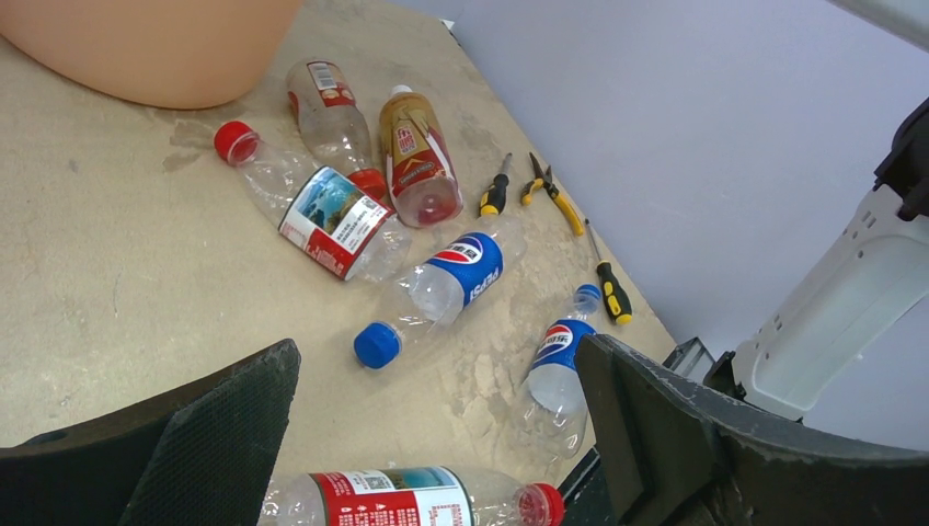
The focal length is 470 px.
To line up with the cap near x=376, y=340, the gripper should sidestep left.
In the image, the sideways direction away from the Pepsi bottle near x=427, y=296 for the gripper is right.
